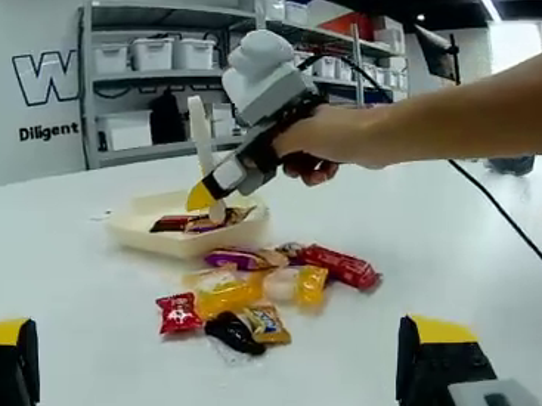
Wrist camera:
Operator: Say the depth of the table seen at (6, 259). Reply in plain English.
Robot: The table seen at (6, 259) appears at a camera distance of 28.6 cm.
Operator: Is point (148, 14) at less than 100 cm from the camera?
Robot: No.
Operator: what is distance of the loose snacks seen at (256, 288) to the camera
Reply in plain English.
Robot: The loose snacks seen at (256, 288) appear at a camera distance of 25.2 cm.
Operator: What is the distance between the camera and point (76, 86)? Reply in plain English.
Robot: From where the picture was taken, point (76, 86) is about 213.2 cm away.
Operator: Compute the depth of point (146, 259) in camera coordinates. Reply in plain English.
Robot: Point (146, 259) lies at roughly 32.6 cm from the camera.
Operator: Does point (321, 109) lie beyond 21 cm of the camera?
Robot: Yes.
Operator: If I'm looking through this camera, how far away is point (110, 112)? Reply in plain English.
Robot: The photo places point (110, 112) at a depth of 238.2 cm.
